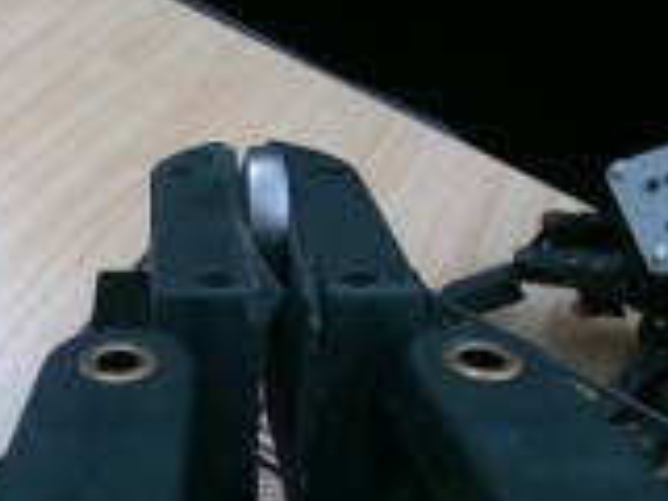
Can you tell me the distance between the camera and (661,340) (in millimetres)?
386

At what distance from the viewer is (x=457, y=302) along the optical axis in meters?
0.441

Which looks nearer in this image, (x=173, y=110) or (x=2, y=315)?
(x=2, y=315)

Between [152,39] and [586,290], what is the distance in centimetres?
29.1

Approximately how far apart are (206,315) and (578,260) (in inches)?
14.22

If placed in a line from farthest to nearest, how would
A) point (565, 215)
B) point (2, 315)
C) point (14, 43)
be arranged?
point (14, 43), point (565, 215), point (2, 315)

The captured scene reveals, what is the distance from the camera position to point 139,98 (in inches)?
19.92

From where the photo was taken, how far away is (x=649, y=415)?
14.69 inches

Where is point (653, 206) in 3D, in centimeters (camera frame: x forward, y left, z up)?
(36.5, -11.8, 1.7)

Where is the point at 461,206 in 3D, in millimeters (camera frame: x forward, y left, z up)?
(528, -69, 25)

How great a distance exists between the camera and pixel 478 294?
0.441 m

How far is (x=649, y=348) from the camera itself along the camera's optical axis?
1.283 ft

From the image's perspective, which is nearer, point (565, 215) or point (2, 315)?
point (2, 315)

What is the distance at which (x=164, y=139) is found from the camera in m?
0.490

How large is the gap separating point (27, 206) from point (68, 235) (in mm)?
27

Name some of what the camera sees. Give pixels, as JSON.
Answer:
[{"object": "slim metal utensil", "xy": [269, 189]}]

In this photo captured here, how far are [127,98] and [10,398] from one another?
20.9 cm

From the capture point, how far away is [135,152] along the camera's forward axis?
0.476 metres
